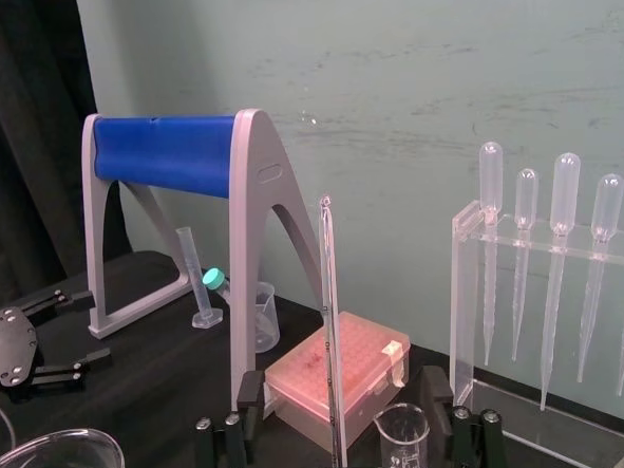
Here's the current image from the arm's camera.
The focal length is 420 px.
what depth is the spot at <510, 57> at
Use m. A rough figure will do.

~0.52 m.

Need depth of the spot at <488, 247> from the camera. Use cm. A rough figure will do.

~32 cm.

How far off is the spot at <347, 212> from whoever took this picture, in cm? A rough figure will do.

~81 cm.

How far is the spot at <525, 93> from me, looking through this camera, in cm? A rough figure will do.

~53 cm.

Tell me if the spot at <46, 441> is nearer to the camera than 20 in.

Yes.

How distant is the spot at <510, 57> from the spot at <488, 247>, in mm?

~337 mm.

